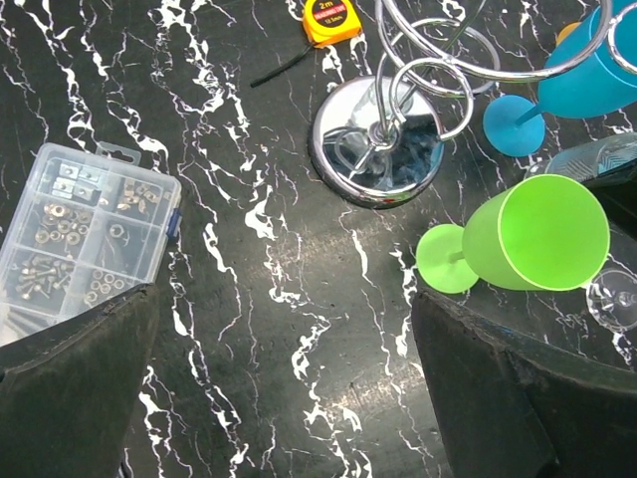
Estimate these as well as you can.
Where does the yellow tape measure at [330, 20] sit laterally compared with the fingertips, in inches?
right by 1.9
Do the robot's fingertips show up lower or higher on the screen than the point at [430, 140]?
lower
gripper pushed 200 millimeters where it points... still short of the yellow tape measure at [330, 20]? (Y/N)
Y
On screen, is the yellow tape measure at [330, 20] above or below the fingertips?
above
